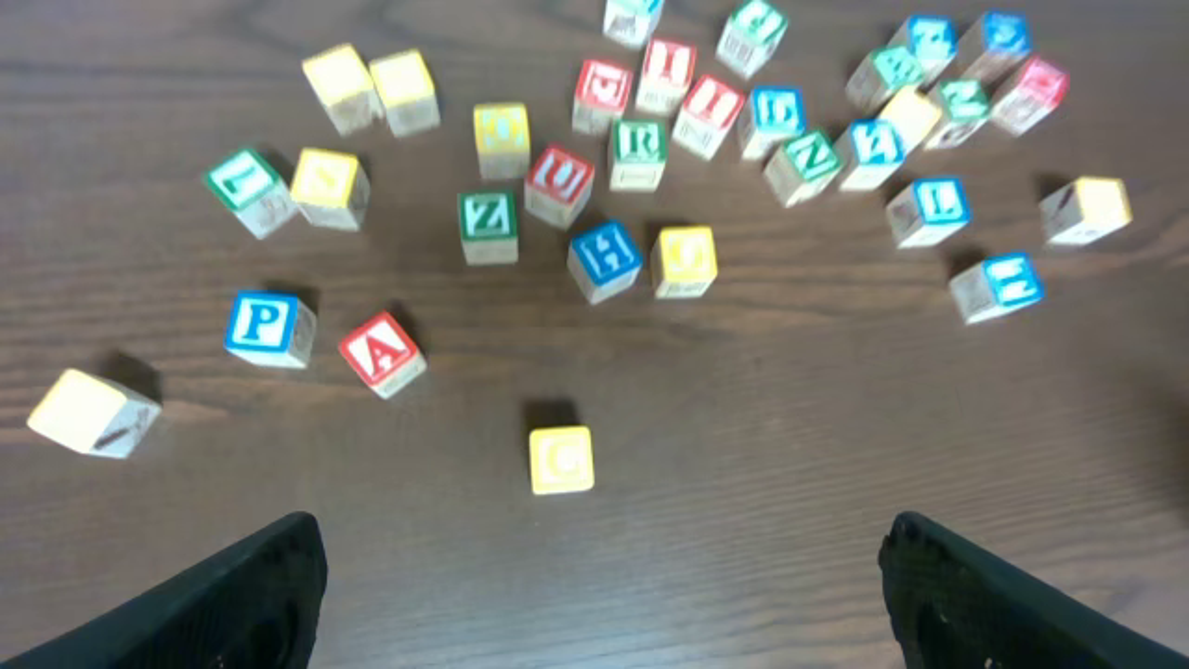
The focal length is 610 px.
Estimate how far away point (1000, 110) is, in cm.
41.2
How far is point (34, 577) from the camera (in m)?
0.281
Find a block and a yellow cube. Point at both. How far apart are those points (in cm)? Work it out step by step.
Block: at (93, 415), depth ~ 27.5 cm
Yellow cube: at (560, 445), depth ~ 29.5 cm
Gap across the image ~ 21.4 cm
Depth gap = 29.5 - 27.5 = 2.0 cm
Total distance = sqrt(gap across the image**2 + depth gap**2) = sqrt(21.4**2 + 2.0**2) = 21.5 cm
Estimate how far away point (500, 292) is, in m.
0.346
